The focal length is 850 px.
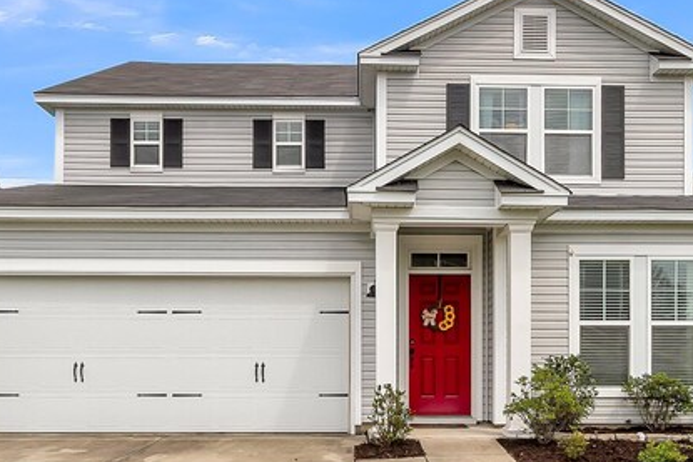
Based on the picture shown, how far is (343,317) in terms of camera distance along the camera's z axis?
1224 cm

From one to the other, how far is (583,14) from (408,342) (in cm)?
579

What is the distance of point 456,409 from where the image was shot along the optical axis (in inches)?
498

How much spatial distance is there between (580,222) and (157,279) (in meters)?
6.09

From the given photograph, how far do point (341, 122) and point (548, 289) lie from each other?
5655mm

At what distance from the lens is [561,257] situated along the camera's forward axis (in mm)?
12021

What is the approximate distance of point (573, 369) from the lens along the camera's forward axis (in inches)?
446

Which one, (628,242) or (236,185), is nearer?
(628,242)

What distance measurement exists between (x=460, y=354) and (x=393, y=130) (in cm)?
354

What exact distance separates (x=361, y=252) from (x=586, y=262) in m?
3.21

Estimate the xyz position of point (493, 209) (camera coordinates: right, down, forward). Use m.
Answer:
(1.94, -0.29, 11.18)

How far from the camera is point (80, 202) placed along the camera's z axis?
12189 millimetres

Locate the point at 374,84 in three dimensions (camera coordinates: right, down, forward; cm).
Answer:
(46, -239, 1382)

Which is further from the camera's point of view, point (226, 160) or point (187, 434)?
point (226, 160)

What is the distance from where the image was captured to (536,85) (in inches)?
514

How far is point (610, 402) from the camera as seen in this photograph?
1183cm

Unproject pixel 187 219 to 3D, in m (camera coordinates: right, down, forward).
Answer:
(-2.23, -0.17, 12.01)

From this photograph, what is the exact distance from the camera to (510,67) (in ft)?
43.1

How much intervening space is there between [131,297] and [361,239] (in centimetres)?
342

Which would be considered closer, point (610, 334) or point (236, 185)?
point (610, 334)

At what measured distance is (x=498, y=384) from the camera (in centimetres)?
1179
